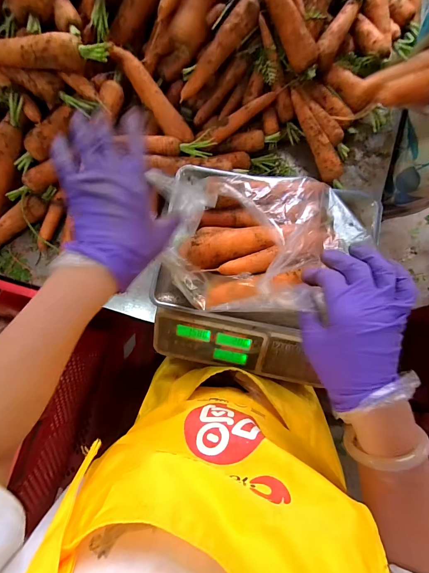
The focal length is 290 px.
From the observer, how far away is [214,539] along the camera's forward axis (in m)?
0.158

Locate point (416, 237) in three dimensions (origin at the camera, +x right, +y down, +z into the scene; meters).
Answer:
(0.967, -0.230, 1.408)

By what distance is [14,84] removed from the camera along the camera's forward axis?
0.502m

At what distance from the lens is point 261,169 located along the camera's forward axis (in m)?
0.594

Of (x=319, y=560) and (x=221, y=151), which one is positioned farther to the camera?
(x=221, y=151)

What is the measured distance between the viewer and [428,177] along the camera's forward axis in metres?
0.602

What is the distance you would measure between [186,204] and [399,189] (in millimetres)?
505

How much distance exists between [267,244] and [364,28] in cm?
50.7

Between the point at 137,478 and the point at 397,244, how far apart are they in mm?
1636

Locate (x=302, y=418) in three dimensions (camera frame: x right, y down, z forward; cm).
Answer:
(13.2, 19.8, 42.1)

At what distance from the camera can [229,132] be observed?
56.2cm

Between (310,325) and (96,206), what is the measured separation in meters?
0.225

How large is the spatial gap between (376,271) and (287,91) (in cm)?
45.4

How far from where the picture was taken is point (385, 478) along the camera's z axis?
251mm

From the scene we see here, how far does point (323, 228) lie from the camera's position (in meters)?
0.397

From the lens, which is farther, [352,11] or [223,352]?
[352,11]

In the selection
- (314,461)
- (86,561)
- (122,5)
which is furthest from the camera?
(122,5)

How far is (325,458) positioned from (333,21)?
0.733 meters

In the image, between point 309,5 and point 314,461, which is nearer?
point 314,461

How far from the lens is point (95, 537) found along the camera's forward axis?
0.570 feet

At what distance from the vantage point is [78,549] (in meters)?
0.164

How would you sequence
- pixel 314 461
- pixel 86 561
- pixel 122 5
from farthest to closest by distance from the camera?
pixel 122 5
pixel 314 461
pixel 86 561

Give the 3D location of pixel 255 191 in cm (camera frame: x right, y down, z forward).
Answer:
(6.1, -13.8, 43.0)
